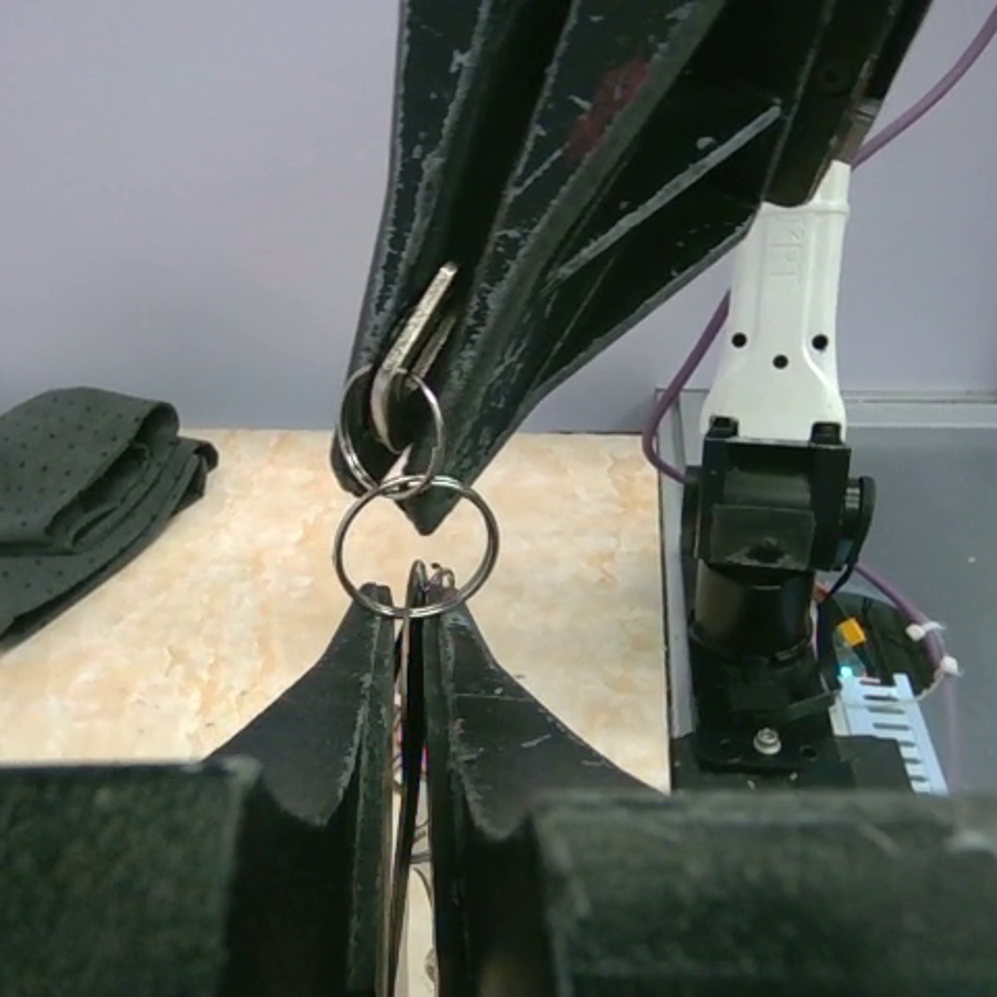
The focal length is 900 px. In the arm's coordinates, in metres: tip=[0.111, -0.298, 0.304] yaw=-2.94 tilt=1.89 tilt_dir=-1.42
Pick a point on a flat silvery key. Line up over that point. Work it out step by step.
Flat silvery key: pixel (426, 329)
Spot straight below the gripper: below the picture
Offset right in the picture ≈ 0.009 m
Offset up in the picture ≈ -0.011 m, ignoring height (the point only appears above the landing spot because of the viewpoint)
Picture right, in the arm's axes = (cos(yaw), sin(yaw)) = (cos(-2.94), sin(-2.94)) = (-0.980, -0.200)
Picture up, in the arm's axes = (-sin(yaw), cos(yaw)) = (0.200, -0.980)
Move = offset right × picture right + offset up × picture up = 0.009 × (-0.980, -0.200) + (-0.011) × (0.200, -0.980) = (-0.011, 0.009) m
Target = tip + move = (0.111, -0.298) + (-0.011, 0.009) = (0.100, -0.289) m
Distance to move = √((-0.011)² + 0.009²) = 0.014 m
Lined up before moving (within 0.02 m)? 0.014 < 0.02, so yes
